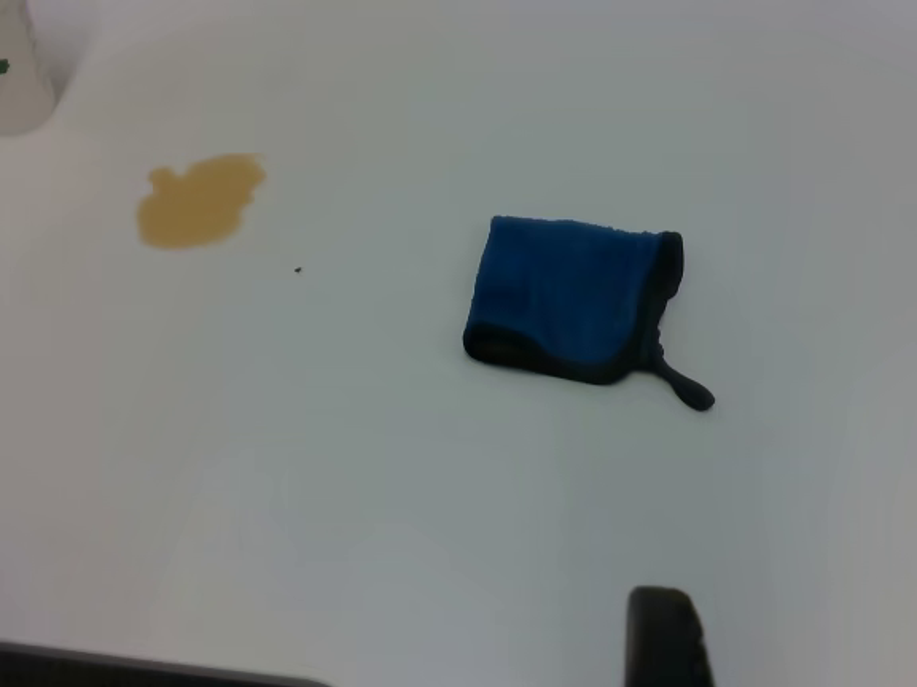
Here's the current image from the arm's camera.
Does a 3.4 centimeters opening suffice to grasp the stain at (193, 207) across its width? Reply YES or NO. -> NO
